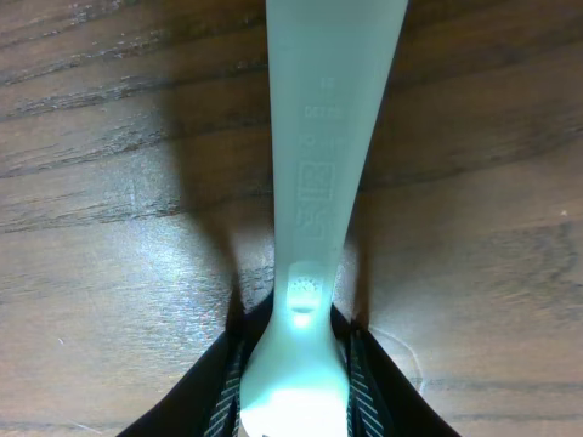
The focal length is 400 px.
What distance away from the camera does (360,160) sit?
7.0 cm

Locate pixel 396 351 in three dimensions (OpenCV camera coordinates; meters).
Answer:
(0.026, 0.033, 0.097)

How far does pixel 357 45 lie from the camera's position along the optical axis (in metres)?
0.06

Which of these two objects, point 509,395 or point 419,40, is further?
point 509,395

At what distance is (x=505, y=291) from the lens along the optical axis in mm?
86

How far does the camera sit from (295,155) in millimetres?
69

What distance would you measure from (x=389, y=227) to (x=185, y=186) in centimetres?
4.1

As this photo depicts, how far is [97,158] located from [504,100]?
0.238 ft

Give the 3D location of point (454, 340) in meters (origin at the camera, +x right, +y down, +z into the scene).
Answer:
(0.039, 0.029, 0.095)

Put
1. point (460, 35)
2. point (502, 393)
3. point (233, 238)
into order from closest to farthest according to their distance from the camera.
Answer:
point (460, 35), point (233, 238), point (502, 393)

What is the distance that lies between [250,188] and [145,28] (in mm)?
32

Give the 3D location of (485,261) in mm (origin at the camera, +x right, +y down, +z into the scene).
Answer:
(41, 9, 82)

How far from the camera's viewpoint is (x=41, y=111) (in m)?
0.07

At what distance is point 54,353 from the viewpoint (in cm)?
10.1

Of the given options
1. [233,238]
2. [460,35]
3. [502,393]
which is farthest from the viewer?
[502,393]

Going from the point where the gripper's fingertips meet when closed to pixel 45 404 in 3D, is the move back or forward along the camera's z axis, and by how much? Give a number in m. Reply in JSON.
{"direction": "forward", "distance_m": 0.018}

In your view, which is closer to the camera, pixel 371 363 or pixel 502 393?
pixel 371 363

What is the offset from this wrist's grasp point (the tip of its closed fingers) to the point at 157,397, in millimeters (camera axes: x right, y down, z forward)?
(-37, 15, 14)

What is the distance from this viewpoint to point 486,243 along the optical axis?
0.08 meters

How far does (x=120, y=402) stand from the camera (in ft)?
0.36

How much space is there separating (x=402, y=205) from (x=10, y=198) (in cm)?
7.7

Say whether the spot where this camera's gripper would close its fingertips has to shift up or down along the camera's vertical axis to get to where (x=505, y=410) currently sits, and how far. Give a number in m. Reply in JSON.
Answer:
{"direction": "down", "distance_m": 0.019}

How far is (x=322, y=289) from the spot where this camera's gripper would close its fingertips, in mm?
24

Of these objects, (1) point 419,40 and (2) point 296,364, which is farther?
(2) point 296,364

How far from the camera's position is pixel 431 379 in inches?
4.03

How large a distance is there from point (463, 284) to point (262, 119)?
5.6 cm
